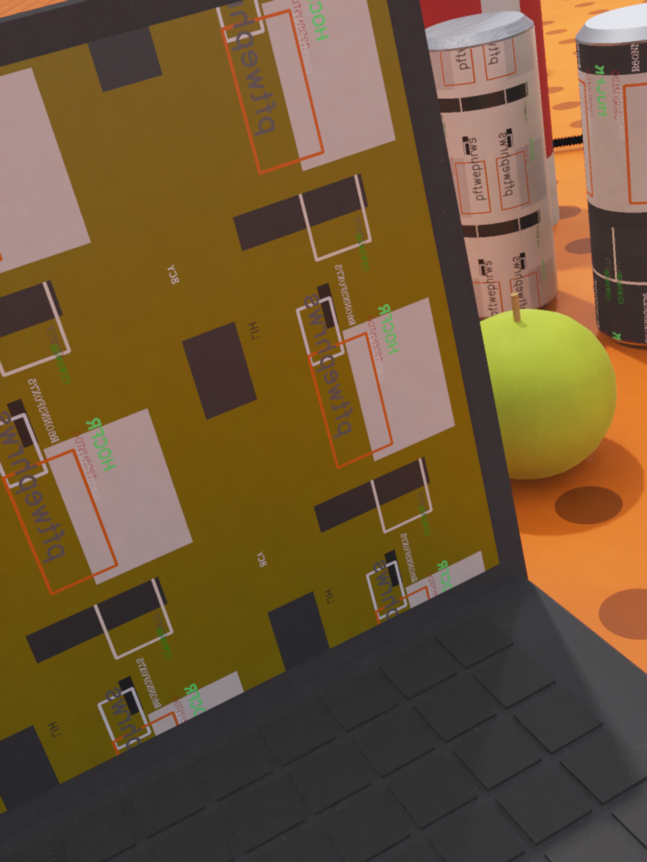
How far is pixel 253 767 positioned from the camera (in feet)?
0.890

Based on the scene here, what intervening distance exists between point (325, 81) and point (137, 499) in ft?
0.362

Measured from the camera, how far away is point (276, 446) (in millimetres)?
268

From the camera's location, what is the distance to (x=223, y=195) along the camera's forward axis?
0.799ft

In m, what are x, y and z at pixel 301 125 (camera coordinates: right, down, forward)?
(-0.005, -0.072, 0.247)

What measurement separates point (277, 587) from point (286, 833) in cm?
6.2

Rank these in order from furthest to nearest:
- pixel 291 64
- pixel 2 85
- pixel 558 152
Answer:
pixel 558 152
pixel 291 64
pixel 2 85

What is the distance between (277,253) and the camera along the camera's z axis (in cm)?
25.3

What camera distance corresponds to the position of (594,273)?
45.4 centimetres

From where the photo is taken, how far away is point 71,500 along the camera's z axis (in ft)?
0.817

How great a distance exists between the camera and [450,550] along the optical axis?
0.992 ft

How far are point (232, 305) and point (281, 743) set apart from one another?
0.382 feet

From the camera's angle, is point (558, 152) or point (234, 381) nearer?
point (234, 381)

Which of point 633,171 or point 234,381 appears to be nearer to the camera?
point 234,381

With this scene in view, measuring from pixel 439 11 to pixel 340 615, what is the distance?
361mm

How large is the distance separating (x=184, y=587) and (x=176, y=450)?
3.7 centimetres

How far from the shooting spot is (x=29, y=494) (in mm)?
244

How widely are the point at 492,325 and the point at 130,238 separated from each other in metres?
0.167

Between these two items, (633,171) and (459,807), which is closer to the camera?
(459,807)

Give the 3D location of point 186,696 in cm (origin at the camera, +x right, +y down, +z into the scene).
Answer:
(-3.7, 7.1, 27.8)

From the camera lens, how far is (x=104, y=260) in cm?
23.6

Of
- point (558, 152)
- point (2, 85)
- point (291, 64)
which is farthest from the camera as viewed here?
point (558, 152)

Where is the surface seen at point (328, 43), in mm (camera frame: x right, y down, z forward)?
(1, -91, 244)
